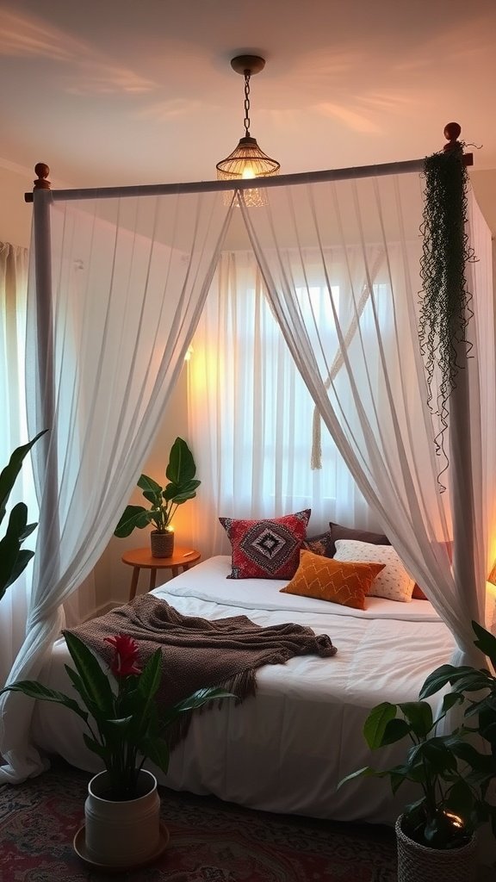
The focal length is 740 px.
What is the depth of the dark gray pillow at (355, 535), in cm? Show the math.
Edge pixels: (329, 549), (388, 538)
Physical span ≈ 35.0 cm
Span in pixels = √((388 - 329)² + (549 - 538)²) = 60 px
Distance from the camera = focal length · physical span / span in pixels = 740 · 35.0 / 60 = 431.7 cm
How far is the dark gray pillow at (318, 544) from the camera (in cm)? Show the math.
Edge pixels: (302, 546), (334, 546)
Physical span ≈ 18.9 cm
Span in pixels = 334 - 302 = 32 px
Distance from the camera = focal length · physical span / span in pixels = 740 · 18.9 / 32 = 437.1 cm
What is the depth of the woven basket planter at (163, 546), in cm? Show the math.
Edge pixels: (162, 531), (162, 559)
Physical span ≈ 17.7 cm
Span in pixels = 559 - 531 = 28 px
Distance from the camera = focal length · physical span / span in pixels = 740 · 17.7 / 28 = 467.8 cm
